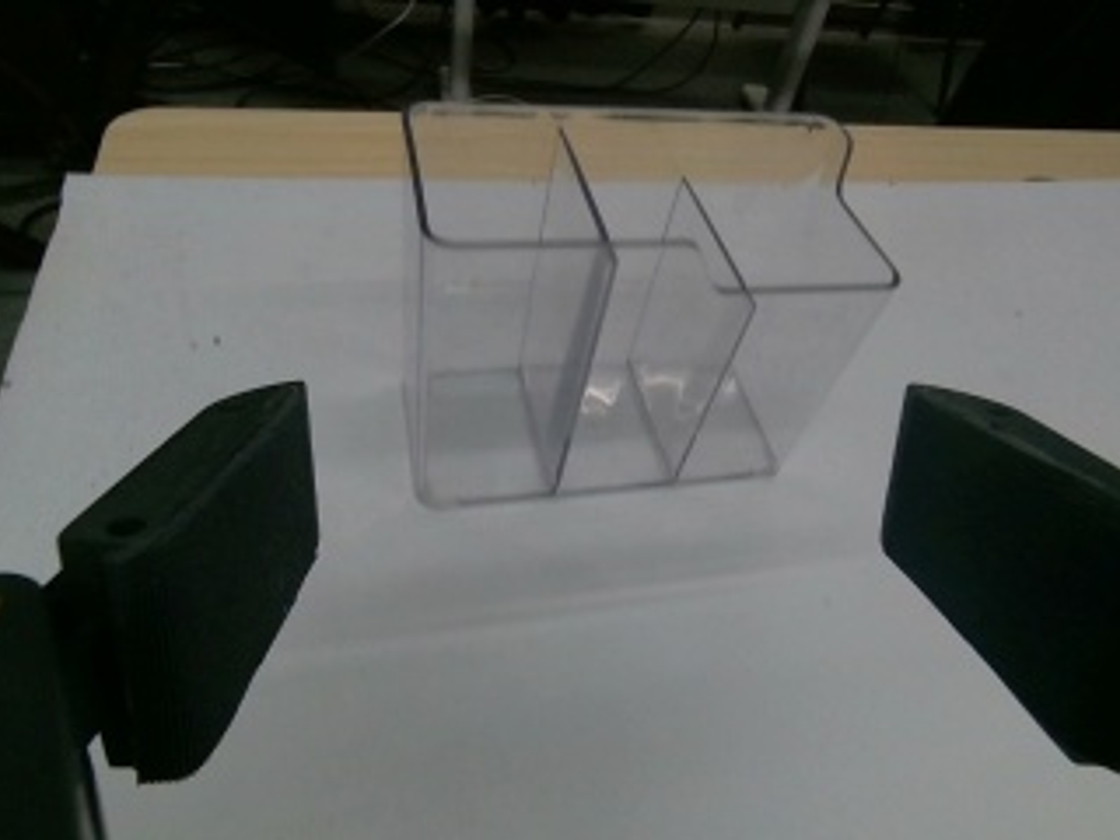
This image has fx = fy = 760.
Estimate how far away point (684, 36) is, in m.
1.97
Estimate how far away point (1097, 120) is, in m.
1.17
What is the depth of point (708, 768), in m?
0.20
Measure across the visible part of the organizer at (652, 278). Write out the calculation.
Real size ≈ 11.5 cm
Edge pixels: (650, 114), (654, 485)
Size in pixels = sqrt((654 - 650)^2 + (485 - 114)^2) = 371 px
